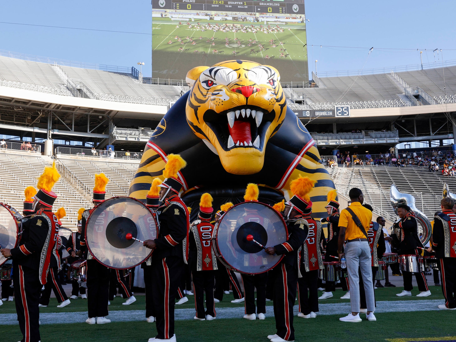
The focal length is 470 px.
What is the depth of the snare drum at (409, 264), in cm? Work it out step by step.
Opposite edges: (399, 263), (423, 263)
Actual size ≈ 37.0 cm
Size in pixels = 423 − 399 = 24 px
Depth = focal length × actual size / size in pixels = 470 × 37.0 / 24 = 724.6 cm
